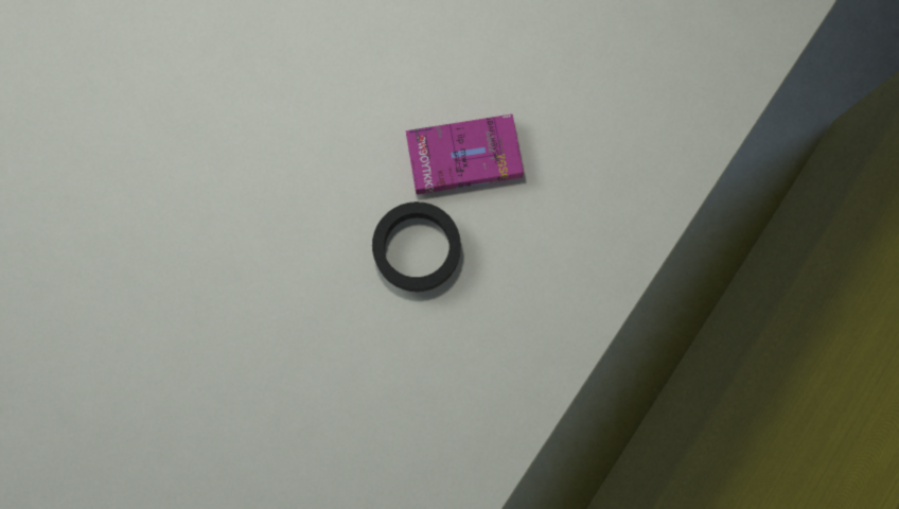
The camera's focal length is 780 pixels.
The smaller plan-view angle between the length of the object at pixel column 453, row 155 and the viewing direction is 80 deg.
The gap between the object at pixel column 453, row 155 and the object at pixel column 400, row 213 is 0.6 inches.
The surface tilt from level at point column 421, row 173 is 0 deg.
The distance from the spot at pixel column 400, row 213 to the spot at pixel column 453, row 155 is 3.8 inches.
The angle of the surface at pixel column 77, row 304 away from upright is 90 deg.
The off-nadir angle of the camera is 12 deg.
